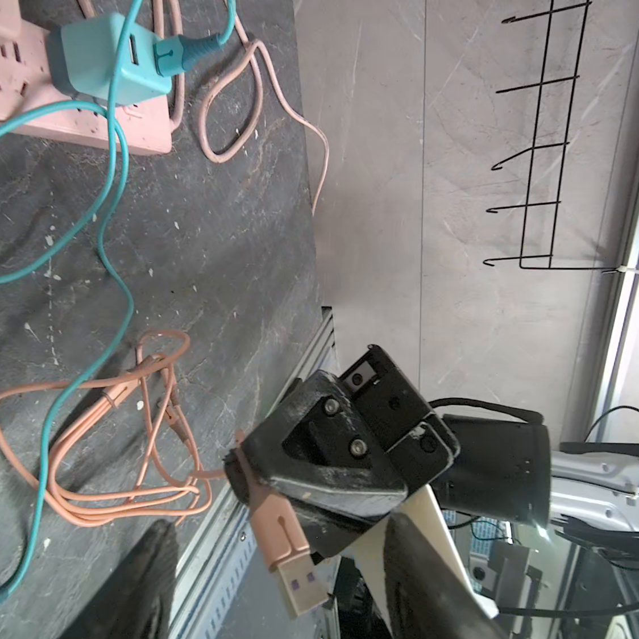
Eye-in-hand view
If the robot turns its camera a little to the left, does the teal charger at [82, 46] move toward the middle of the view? yes
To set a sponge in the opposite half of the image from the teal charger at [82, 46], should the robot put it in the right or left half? right
